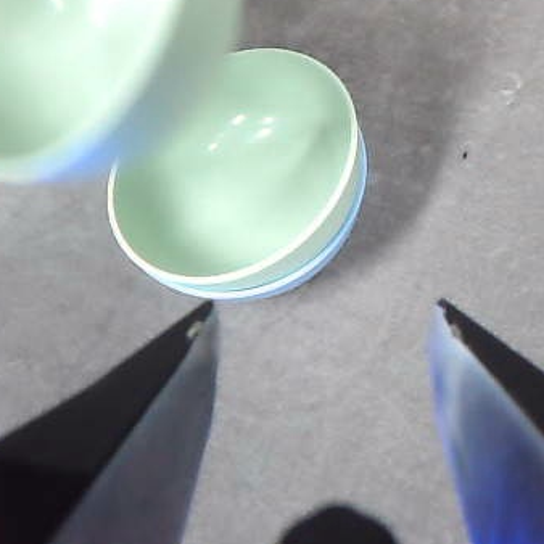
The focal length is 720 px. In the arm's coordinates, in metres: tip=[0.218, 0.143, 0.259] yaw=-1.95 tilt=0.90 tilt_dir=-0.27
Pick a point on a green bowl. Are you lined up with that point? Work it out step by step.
Green bowl: pixel (82, 49)
Where the gripper would land if lowered vertically: (388, 492)
Error right in the image ≈ -0.120 m
Error up in the image ≈ 0.161 m
Image right, in the arm's axes = (cos(yaw), sin(yaw)) = (cos(-1.95), sin(-1.95)) = (-0.370, -0.929)
Image up, in the arm's axes = (-sin(yaw), cos(yaw)) = (0.929, -0.370)
Move = error right × image right + error up × image up = -0.120 × (-0.370, -0.929) + 0.161 × (0.929, -0.370) = (0.194, 0.052) m
New position = tip + move = (0.218, 0.143) + (0.194, 0.052) = (0.412, 0.195) m
Length of the move = √(0.194² + 0.052²) = 0.201 m
Lined up (within 0.02 m)? 0.201 ≥ 0.02, so no
